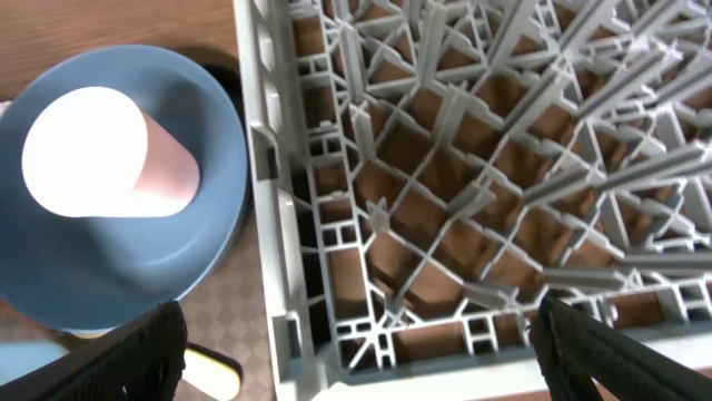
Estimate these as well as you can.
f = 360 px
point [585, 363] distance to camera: 0.069 m
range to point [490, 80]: 0.277 m
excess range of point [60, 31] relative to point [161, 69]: 0.060 m
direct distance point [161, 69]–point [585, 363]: 0.307 m
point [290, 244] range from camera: 0.202 m
